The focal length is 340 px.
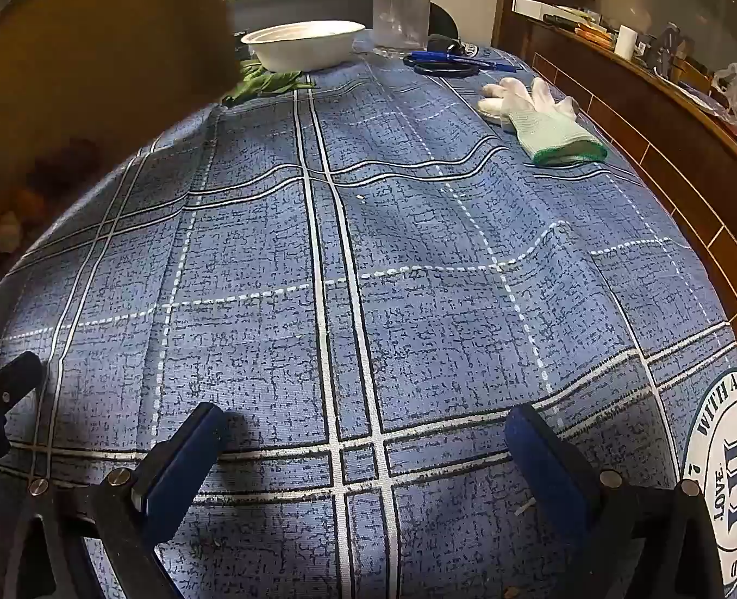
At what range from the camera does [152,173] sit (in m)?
0.202

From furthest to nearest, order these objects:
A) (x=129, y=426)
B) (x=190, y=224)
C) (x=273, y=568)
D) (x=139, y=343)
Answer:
(x=190, y=224) > (x=139, y=343) > (x=129, y=426) > (x=273, y=568)

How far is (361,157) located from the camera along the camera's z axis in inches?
7.66

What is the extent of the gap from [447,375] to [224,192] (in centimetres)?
16.2

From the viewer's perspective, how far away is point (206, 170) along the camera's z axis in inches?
7.71

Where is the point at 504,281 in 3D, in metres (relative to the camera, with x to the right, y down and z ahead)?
(0.062, -0.008, 0.145)

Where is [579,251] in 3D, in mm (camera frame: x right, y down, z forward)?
(90, -21, 122)

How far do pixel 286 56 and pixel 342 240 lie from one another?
0.928 feet

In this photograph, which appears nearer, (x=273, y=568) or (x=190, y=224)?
(x=273, y=568)

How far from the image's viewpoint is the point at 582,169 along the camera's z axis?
19.8cm

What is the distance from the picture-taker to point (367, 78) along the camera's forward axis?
27.9cm

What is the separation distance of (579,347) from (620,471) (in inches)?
1.97

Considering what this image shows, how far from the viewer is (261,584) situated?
6.9cm

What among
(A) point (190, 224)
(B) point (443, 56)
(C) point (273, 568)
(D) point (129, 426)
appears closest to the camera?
(C) point (273, 568)

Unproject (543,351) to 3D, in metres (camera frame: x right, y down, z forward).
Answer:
(0.070, 0.020, 0.121)

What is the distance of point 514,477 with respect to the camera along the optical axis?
92 mm

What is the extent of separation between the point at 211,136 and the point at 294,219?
140 millimetres

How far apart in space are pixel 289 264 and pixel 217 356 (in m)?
0.053

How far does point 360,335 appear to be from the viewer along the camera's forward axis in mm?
127

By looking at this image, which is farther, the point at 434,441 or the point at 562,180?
the point at 562,180

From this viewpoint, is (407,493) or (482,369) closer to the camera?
(407,493)

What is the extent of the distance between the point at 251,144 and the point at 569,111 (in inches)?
10.40

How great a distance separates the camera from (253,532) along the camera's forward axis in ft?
0.269
